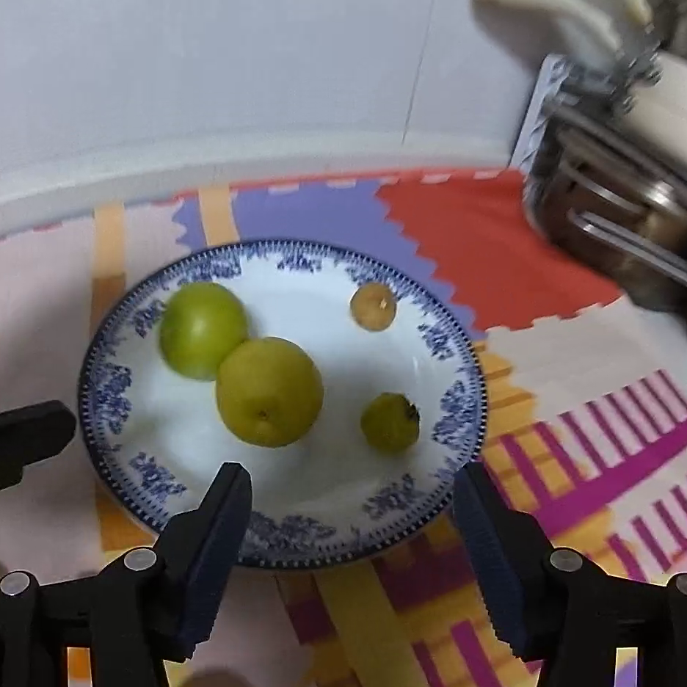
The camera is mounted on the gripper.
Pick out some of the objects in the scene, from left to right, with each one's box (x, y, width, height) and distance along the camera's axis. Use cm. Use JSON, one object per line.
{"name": "blue and white plate", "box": [79, 240, 408, 329], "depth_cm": 20.1}
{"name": "yellow-green round fruit", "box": [159, 282, 90, 99], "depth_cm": 21.1}
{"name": "yellow-green round fruit", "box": [216, 337, 108, 111], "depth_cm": 18.7}
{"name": "small brown fruit", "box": [350, 281, 47, 51], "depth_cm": 26.5}
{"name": "yellow-green round fruit", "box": [360, 393, 60, 62], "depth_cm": 20.7}

